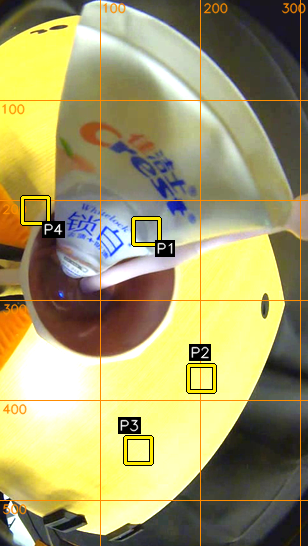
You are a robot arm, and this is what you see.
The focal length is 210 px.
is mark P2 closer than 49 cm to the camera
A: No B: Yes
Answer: B
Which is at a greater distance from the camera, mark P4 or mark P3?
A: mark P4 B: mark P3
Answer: B
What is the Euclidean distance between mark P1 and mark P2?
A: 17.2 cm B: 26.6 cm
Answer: B
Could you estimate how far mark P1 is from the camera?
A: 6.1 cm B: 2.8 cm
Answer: A
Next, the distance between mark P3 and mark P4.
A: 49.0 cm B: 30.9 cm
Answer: B
